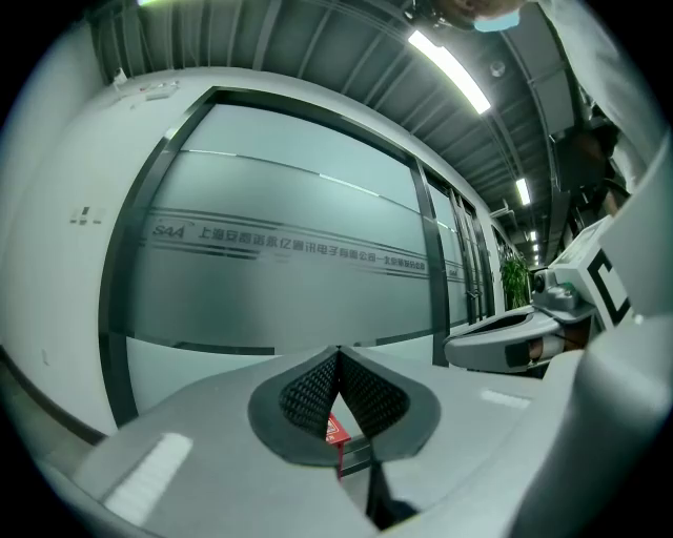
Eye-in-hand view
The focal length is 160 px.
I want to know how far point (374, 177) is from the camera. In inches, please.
The range from the camera to point (374, 177) is 47 in.
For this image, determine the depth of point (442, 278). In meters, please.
Relative to the camera, point (442, 278) sits at a depth of 1.14 m.
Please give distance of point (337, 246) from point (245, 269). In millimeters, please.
The actual distance between point (337, 246) and point (245, 269) is close to 503 mm.
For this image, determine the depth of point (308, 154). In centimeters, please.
From the viewpoint of this photo, point (308, 154) is 97 cm away.
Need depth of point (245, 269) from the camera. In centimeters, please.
Point (245, 269) is at a depth of 68 cm.
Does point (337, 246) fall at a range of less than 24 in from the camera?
No
